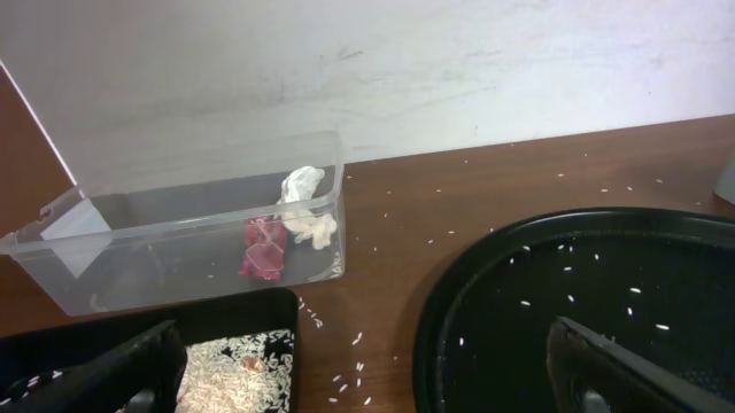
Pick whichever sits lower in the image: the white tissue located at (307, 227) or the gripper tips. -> the gripper tips
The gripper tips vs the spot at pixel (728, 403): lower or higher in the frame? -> higher
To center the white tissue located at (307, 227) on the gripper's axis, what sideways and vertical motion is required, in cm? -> left: 5.4; down: 8.9
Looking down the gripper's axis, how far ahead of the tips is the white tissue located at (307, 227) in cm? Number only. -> 21.6
